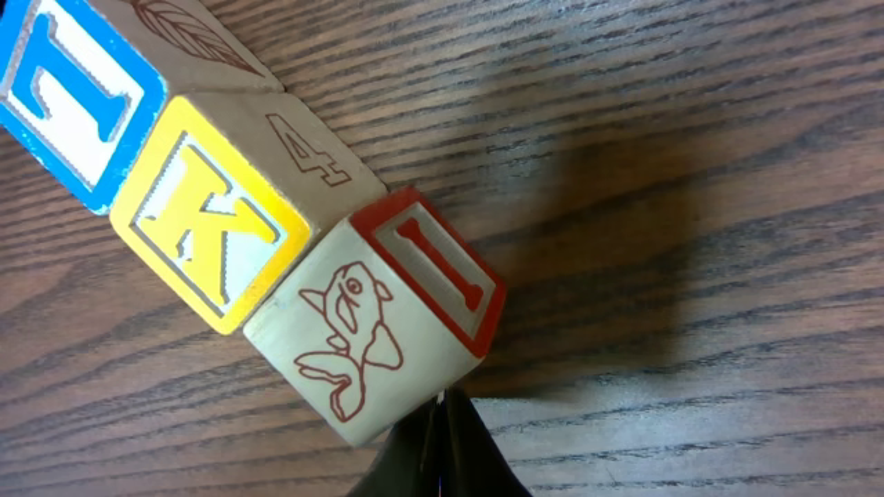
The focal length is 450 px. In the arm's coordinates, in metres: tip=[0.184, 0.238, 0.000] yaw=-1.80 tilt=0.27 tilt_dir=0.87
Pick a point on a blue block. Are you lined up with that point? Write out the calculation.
Blue block: at (84, 91)
Spot straight below the gripper: (448, 382)
Gap right in the picture ≈ -0.052 m
Gap up in the picture ≈ 0.064 m
Picture right, in the arm's axes = (cos(yaw), sin(yaw)) = (cos(-1.80), sin(-1.80)) = (-0.227, -0.974)
Picture up, in the arm's axes = (-sin(yaw), cos(yaw)) = (0.974, -0.227)
Move = gap right × picture right + gap up × picture up = -0.052 × (-0.227, -0.974) + 0.064 × (0.974, -0.227) = (0.074, 0.036) m
New position = tip + move = (0.184, 0.238) + (0.074, 0.036) = (0.258, 0.274) m
Length of the move = √(0.074² + 0.036²) = 0.082 m
Lined up (within 0.02 m)? 0.082 ≥ 0.02, so no
